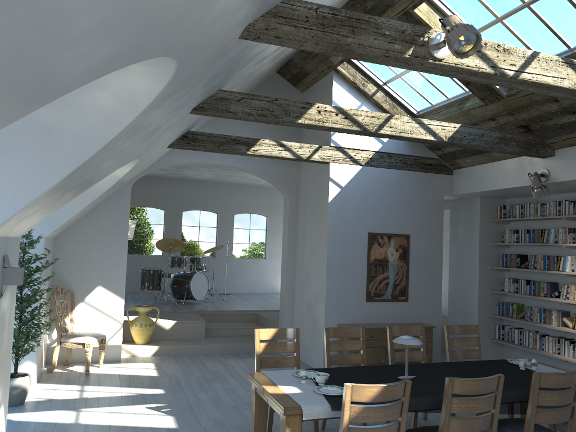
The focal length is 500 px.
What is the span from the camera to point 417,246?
786cm

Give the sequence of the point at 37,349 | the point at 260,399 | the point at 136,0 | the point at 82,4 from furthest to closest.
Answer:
the point at 37,349 > the point at 260,399 > the point at 136,0 > the point at 82,4

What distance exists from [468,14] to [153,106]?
159 inches

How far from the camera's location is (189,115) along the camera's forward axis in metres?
5.09

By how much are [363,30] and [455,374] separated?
3.08m

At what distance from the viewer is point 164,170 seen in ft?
37.5

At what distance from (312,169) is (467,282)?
3.28 meters

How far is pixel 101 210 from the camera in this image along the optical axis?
295 inches

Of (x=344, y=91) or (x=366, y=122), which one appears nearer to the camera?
(x=366, y=122)

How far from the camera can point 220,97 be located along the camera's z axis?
192 inches

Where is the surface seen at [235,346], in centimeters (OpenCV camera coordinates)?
(-88, 218, 836)

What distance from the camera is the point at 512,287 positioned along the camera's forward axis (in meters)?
8.00

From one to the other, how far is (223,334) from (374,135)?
200 inches

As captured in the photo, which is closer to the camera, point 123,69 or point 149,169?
point 123,69

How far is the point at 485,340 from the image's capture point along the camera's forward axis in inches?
324

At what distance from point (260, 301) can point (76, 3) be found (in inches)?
426

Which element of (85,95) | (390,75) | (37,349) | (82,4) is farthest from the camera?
(390,75)

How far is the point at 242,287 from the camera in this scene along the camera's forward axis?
13456 millimetres

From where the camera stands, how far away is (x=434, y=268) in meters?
7.95

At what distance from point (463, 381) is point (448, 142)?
3.22m

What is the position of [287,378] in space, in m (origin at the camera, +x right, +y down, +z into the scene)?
(0.00, 1.34, 4.10)

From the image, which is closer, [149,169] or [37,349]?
[37,349]

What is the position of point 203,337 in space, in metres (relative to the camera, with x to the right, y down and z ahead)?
(-1.47, 2.11, 8.63)
